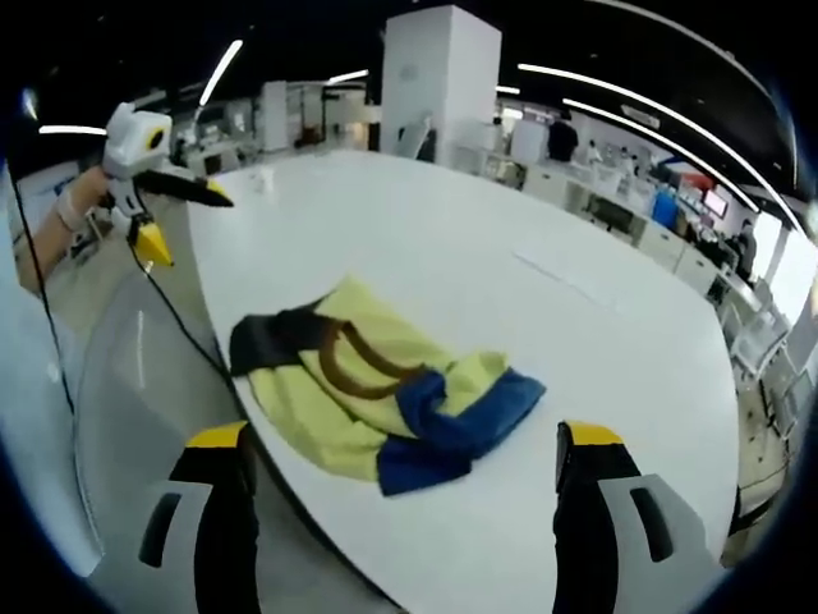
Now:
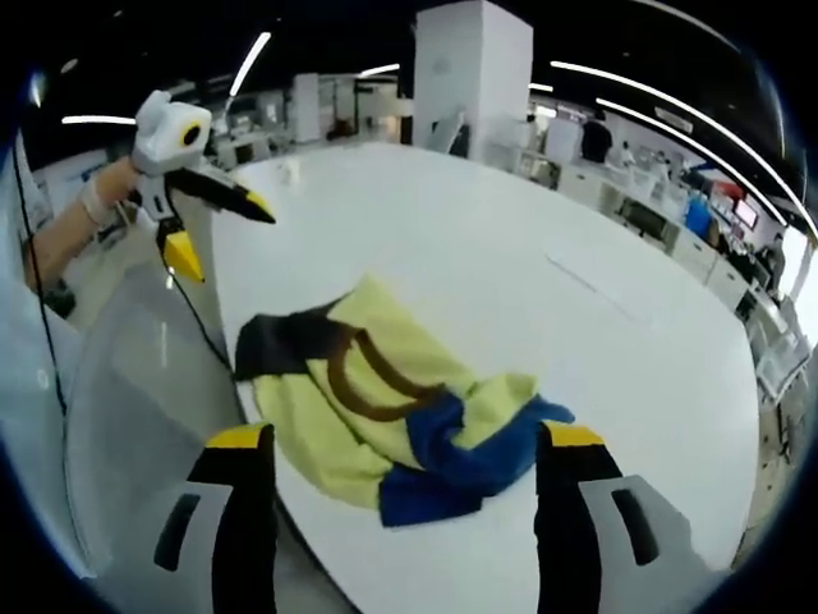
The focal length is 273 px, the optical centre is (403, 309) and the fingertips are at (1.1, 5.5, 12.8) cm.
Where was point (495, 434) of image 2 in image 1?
[476, 403]
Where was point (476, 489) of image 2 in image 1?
[464, 451]
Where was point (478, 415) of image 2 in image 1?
[458, 386]
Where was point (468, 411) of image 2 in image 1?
[449, 383]
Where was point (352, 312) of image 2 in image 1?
[336, 308]
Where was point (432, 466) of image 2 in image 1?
[423, 433]
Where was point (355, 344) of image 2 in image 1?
[343, 335]
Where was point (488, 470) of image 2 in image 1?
[473, 433]
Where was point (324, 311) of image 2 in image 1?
[310, 308]
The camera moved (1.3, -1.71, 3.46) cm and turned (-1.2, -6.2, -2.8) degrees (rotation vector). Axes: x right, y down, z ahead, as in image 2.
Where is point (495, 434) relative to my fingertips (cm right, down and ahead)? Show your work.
Match in image 1: (476, 403)
Lens distortion: too large to triangulate
Depth by eye: about 20.6 cm
Right of the camera: about 7.9 cm
Down from the camera: about 10.8 cm
From the fingertips = (right, down, depth) - fingertips = (7.9, 10.8, 20.6) - (1.1, 5.5, 12.8) = (6.8, 5.3, 7.8) cm
Between the fingers? no
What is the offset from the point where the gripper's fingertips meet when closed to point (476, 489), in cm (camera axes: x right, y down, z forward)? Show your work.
Match in image 1: (464, 451)
Lens distortion: too large to triangulate
Depth by eye: about 17.6 cm
Right of the camera: about 5.7 cm
Down from the camera: about 14.3 cm
From the fingertips = (right, down, depth) - fingertips = (5.7, 14.3, 17.6) - (1.1, 5.5, 12.8) = (4.6, 8.8, 4.8) cm
Between the fingers? no
